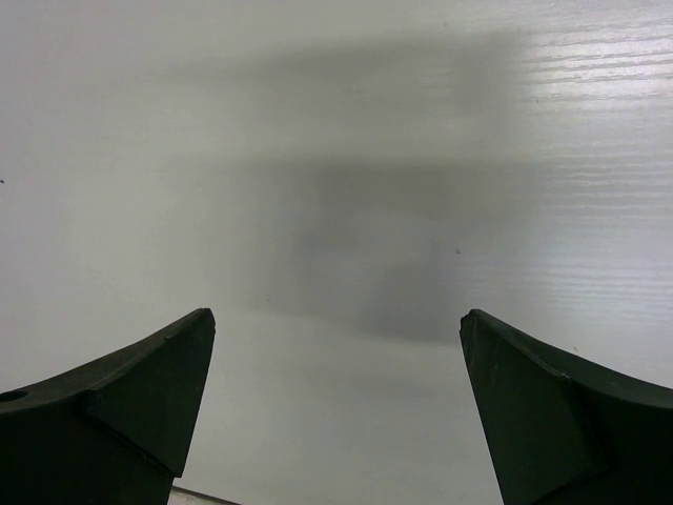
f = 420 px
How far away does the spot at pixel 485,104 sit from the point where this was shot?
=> 178 mm from the camera.
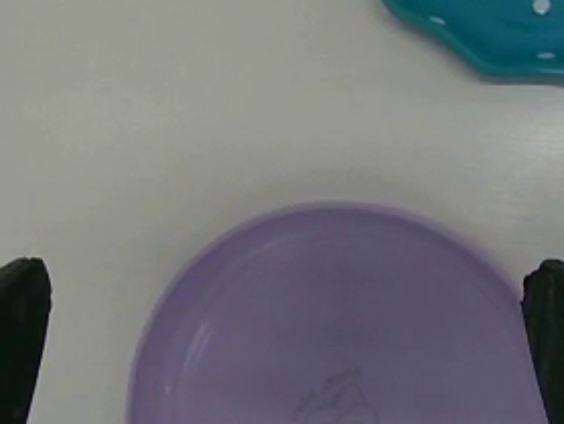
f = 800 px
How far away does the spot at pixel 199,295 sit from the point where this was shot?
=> 370 mm from the camera.
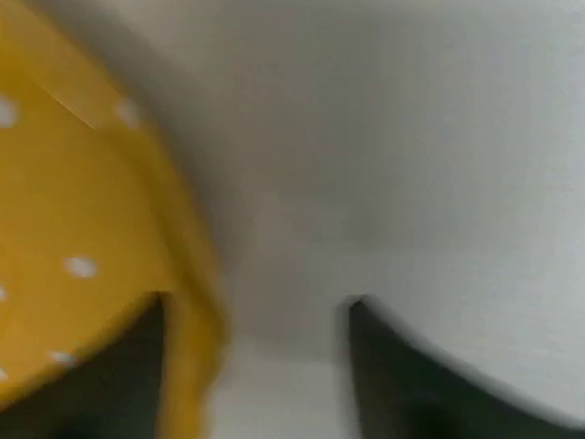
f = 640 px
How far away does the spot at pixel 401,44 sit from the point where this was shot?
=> 131 mm from the camera.
